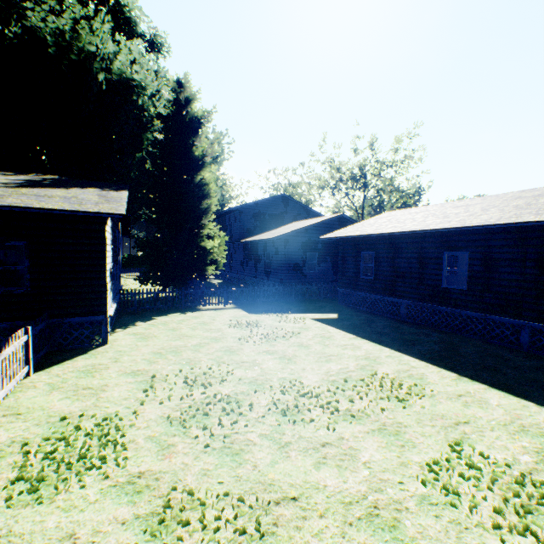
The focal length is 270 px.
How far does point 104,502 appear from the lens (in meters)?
3.56

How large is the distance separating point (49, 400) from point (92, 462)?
2750 millimetres

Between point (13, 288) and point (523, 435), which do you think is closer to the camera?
point (523, 435)

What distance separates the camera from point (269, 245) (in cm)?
2242

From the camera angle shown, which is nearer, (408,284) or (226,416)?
(226,416)

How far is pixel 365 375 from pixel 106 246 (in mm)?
9281

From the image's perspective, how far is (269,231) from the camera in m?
26.3

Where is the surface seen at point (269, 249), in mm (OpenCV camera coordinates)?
(-175, -1857, 22422)

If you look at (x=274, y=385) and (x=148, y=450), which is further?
(x=274, y=385)

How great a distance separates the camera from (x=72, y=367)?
7.69 metres

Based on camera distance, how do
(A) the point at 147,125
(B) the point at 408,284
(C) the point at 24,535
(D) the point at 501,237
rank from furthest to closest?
(A) the point at 147,125, (B) the point at 408,284, (D) the point at 501,237, (C) the point at 24,535

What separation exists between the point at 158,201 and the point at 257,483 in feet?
59.4

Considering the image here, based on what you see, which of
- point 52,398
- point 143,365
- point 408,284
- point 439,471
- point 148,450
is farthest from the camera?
point 408,284

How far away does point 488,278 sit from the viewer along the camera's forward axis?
1068 cm

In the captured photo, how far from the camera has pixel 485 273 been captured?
10.8 m

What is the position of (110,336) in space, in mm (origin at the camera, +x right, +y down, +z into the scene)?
(-6334, 2511, 10641)

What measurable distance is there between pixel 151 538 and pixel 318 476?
227 centimetres

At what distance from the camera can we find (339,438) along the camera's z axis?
491cm

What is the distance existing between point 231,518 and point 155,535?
88 centimetres

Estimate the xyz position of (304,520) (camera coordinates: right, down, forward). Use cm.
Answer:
(41, 308, 337)

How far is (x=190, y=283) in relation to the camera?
20.7 metres

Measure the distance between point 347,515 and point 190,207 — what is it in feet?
58.2

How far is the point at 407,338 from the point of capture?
11016mm
